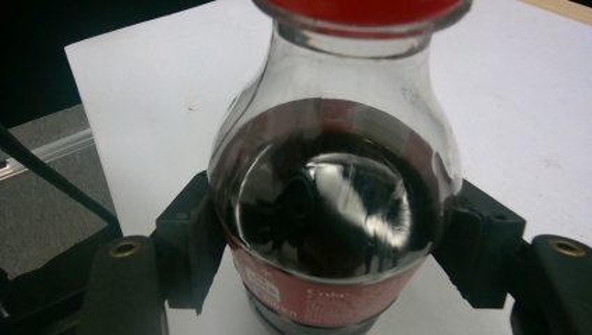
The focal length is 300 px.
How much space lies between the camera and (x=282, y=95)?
67 millimetres

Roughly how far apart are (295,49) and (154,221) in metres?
0.18

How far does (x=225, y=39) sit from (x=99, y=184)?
82.2 cm

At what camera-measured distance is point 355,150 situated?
0.07 m

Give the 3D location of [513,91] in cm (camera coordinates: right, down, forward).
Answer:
(19.4, -6.7, 26.8)

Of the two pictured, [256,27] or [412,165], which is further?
[256,27]

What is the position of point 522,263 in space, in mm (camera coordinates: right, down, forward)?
(52, 22, 69)

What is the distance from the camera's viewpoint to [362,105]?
6.3cm

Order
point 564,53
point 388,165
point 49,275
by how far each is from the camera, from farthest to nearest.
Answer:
point 564,53, point 49,275, point 388,165

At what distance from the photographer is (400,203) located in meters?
0.07

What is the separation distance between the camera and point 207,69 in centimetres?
31.1

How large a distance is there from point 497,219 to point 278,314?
66 mm

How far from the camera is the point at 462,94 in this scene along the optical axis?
10.59 inches

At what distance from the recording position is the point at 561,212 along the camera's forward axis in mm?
193

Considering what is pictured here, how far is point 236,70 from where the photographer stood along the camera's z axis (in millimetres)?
307

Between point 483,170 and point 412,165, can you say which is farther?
point 483,170

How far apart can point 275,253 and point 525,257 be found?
0.06 metres

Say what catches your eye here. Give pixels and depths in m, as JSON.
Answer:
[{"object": "cola bottle", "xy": [335, 203], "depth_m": 0.068}]
